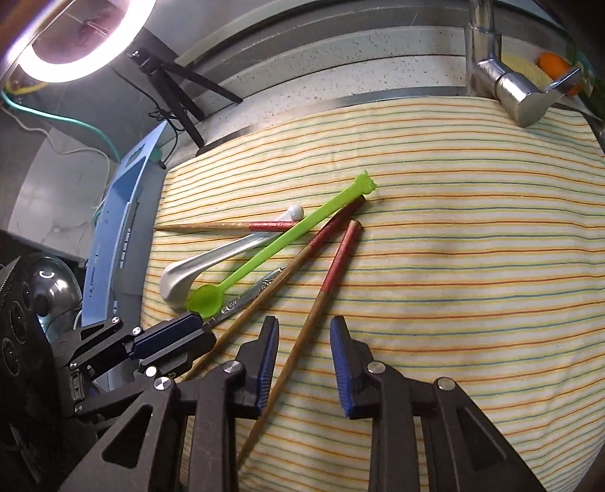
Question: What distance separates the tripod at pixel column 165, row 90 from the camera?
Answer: 22 cm.

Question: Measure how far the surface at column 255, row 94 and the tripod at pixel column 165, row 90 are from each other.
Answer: 15 cm.

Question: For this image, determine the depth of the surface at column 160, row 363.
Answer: 11 cm.

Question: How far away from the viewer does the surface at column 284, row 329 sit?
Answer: 15 cm.

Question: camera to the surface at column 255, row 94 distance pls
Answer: 31 cm.

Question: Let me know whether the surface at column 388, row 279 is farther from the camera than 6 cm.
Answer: Yes.

